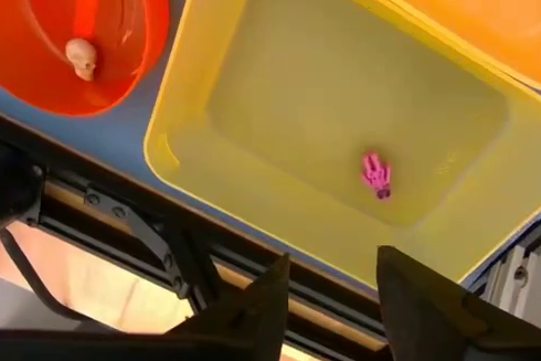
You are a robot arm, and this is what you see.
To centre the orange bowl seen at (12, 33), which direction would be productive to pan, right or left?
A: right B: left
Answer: B
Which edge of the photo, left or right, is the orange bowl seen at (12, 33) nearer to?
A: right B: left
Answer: B
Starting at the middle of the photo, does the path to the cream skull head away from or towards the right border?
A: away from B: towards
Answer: A
